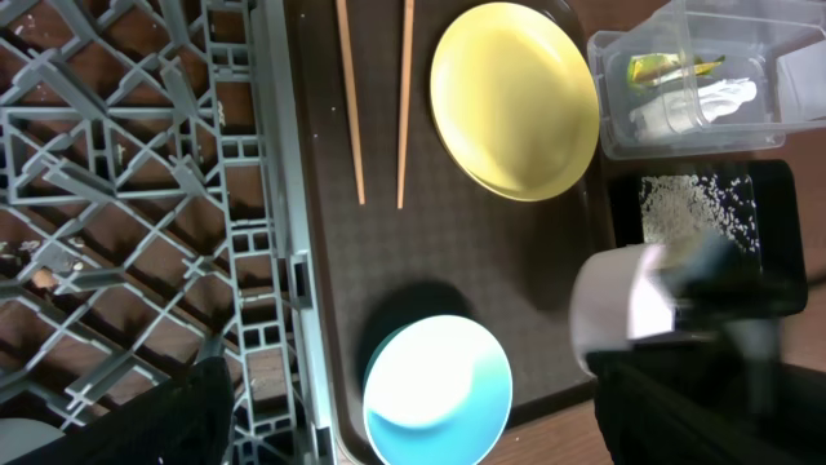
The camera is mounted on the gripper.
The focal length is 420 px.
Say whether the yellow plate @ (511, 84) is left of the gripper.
No.
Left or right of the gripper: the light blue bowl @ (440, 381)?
right
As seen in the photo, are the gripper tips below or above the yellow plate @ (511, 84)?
Below.
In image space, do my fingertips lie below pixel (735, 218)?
Yes.
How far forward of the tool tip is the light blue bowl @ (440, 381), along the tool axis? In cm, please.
19.1
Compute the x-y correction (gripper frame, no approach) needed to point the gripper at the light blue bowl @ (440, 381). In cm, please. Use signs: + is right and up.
2.1, -19.5
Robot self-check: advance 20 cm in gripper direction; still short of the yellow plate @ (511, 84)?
Yes.
